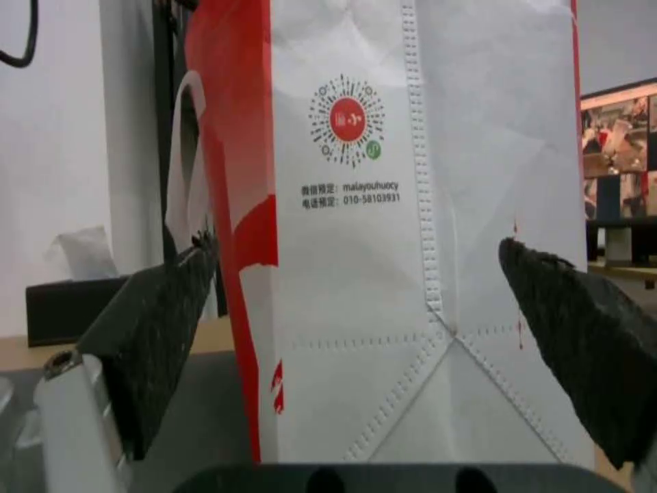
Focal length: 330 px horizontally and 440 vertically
The width across the small round red logo at <348, 114> works out to 0.021 m.
